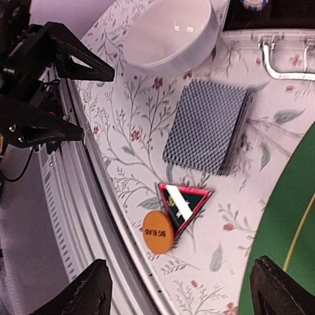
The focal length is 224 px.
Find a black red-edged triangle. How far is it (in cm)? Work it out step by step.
Position in the image: (182, 203)
Edge pixels: (178, 235), (186, 187)
Span in pixels = sqrt((186 - 178)^2 + (235 - 187)^2) = 49 px
Actual span ≈ 5.1 cm
Distance from the camera = focal length * actual span / span in pixels = 224 * 5.1 / 49 = 23.3 cm
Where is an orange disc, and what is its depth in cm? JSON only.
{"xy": [157, 232], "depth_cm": 22.7}
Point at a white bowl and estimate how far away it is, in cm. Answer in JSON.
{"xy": [170, 33], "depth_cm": 27.2}
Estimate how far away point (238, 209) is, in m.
0.20
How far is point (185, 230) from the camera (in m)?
0.22
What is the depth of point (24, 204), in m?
0.44
